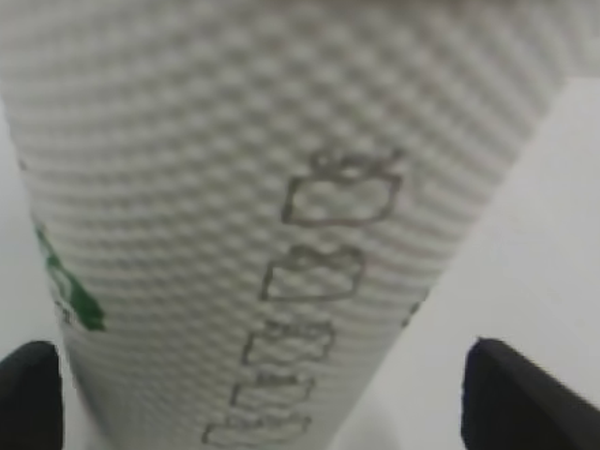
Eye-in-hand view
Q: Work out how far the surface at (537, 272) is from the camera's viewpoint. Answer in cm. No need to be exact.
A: 21cm.
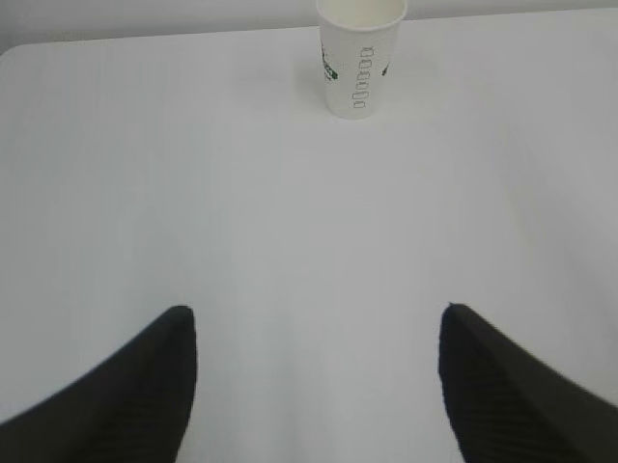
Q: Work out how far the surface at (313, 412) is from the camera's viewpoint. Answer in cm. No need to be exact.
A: 34cm.
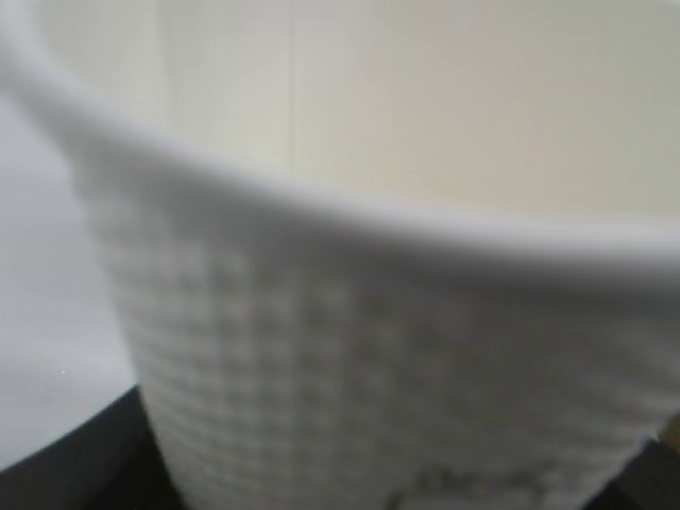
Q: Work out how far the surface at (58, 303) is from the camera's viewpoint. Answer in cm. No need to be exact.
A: 25cm.
